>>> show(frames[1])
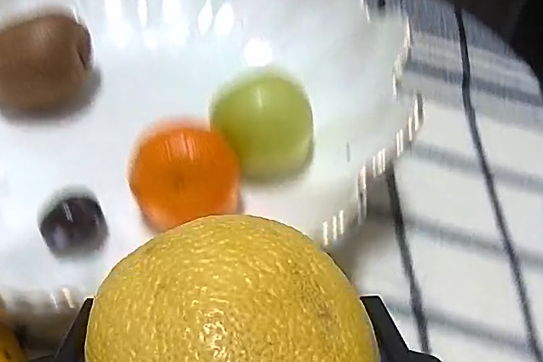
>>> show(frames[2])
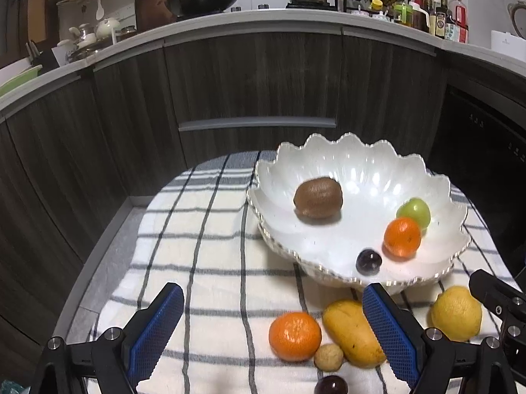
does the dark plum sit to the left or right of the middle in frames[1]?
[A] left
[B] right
A
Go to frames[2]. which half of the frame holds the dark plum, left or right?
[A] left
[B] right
B
